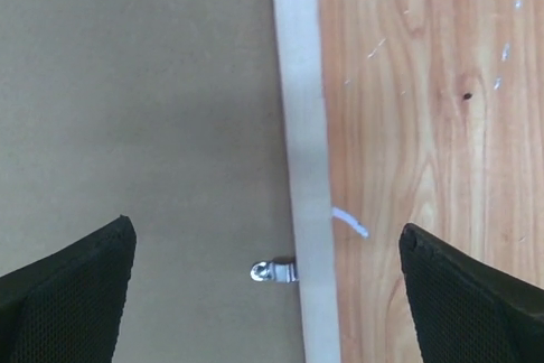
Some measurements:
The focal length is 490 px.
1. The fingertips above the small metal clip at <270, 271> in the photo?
Yes.
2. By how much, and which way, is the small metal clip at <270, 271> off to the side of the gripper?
Right by 0.2 cm.
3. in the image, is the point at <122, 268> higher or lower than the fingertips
Lower.
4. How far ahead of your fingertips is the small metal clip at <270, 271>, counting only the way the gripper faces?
1.5 cm.
